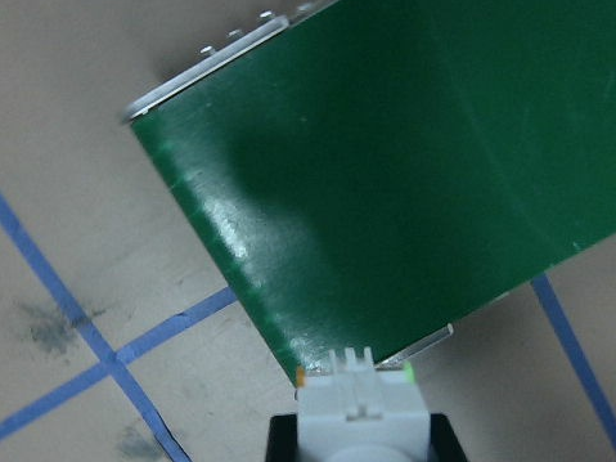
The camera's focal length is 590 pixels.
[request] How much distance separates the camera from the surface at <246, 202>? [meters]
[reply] 0.26 m.
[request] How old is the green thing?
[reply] I can't tell its age from a photo.
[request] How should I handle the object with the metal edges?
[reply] Hold it by its metal side rails and avoid scraping or pressing hard on the smooth green surface.
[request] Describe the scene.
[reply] A flat, glossy green surface with metal rails along its sides extends in from the upper right, over a pale brownish floor or table. Blue lines cross on the floor, with some dark smudges nearby. At the bottom edge, a blurry white part with small prongs sits in front of the camera, with dark pieces on either side of it.
